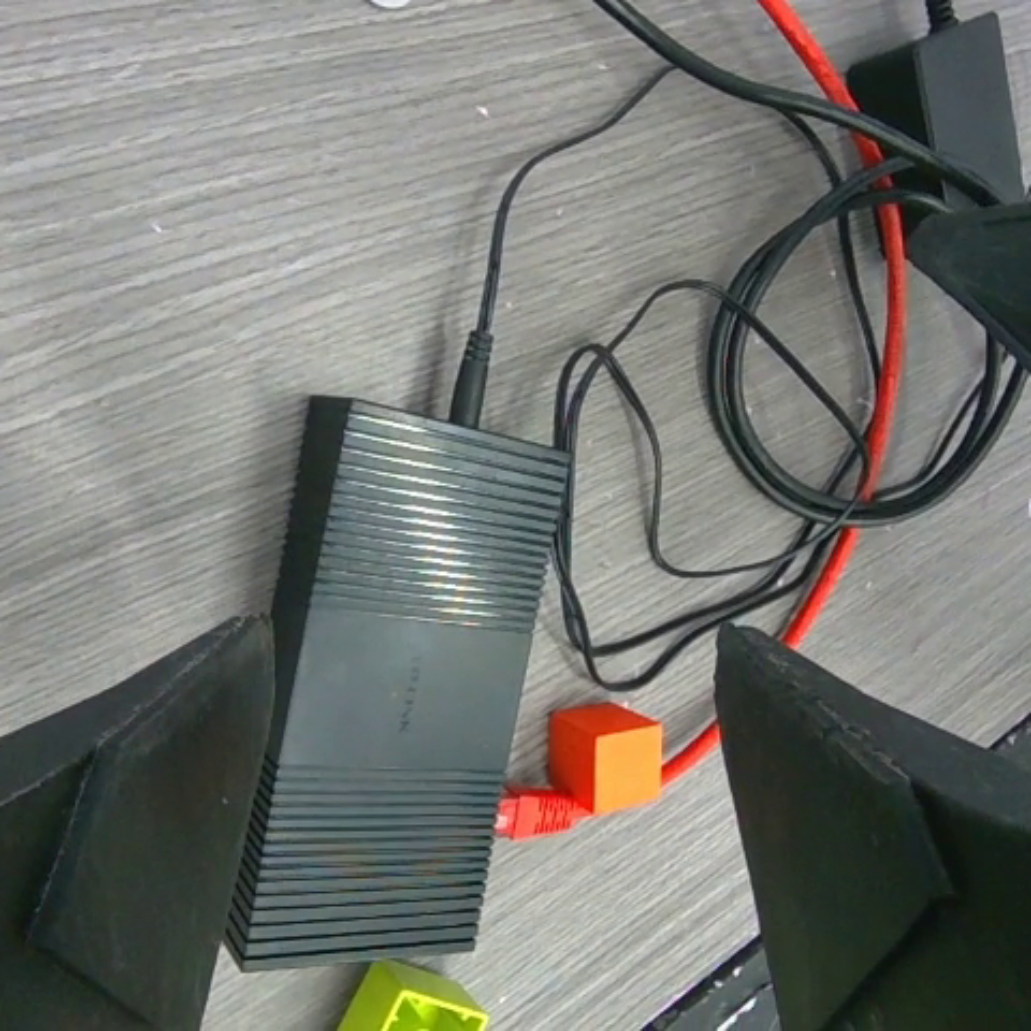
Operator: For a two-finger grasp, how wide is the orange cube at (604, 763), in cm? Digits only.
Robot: 3.3
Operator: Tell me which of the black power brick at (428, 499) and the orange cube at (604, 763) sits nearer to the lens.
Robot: black power brick
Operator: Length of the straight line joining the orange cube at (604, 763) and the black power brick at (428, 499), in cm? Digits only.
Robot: 9.9
